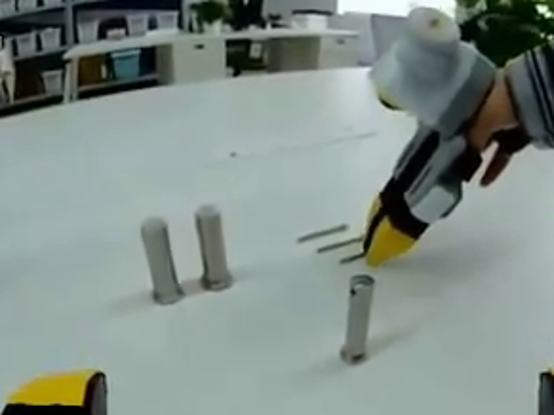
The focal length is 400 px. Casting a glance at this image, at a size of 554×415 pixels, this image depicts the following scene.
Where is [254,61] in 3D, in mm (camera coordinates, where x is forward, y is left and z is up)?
(3843, 243, 1444)

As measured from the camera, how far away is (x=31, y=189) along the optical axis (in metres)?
0.49

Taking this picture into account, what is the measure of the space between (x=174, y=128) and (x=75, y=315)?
0.48 meters

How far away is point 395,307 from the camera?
0.29m

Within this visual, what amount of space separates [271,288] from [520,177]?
41.4cm

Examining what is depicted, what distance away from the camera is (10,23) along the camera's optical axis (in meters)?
3.65

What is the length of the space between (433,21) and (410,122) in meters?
0.53

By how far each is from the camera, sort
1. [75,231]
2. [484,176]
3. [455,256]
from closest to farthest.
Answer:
[484,176]
[455,256]
[75,231]

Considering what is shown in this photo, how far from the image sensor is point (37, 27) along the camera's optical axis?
3807mm

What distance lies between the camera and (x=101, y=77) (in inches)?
160.07

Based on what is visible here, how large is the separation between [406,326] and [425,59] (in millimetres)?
186

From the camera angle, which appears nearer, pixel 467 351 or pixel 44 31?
pixel 467 351

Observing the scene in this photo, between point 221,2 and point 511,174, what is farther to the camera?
point 221,2

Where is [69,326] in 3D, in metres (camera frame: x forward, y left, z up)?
(0.270, 0.160, -0.090)

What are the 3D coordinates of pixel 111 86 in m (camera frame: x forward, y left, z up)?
(4.076, 1.852, 1.318)

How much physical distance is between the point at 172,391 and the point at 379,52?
144.8 centimetres

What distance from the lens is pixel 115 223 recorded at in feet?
1.33

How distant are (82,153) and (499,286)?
0.61 meters

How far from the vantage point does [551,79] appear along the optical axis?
0.22 m

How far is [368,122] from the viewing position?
2.387ft

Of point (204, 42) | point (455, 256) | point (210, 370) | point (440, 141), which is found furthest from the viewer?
point (204, 42)

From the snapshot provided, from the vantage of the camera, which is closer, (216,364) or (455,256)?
(216,364)

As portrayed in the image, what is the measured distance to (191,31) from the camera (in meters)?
3.47
